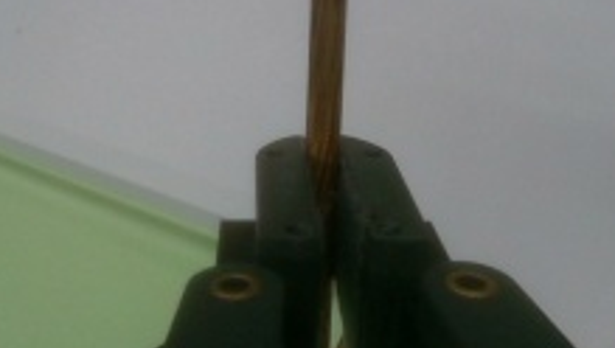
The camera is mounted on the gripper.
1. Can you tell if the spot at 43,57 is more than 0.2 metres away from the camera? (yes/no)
Yes.
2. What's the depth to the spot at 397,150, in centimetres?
I'd estimate 25.1 centimetres.
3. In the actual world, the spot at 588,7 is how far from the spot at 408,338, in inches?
My estimate is 9.0 inches.
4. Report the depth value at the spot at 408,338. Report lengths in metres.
I'd estimate 0.076 metres.
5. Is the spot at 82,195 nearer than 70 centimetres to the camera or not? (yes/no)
Yes.
